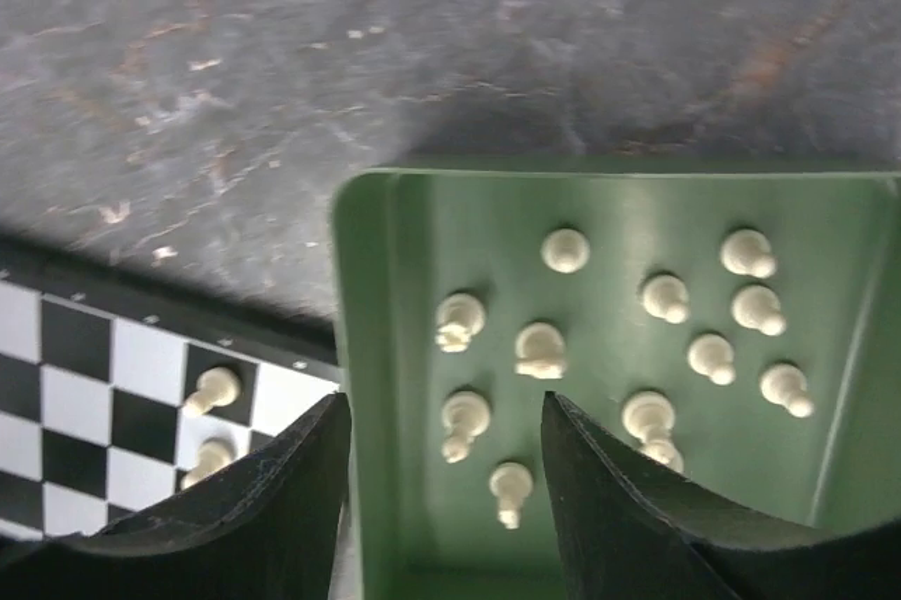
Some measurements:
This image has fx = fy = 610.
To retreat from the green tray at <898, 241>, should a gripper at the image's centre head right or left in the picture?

Left.

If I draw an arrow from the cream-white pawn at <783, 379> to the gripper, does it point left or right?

Left.

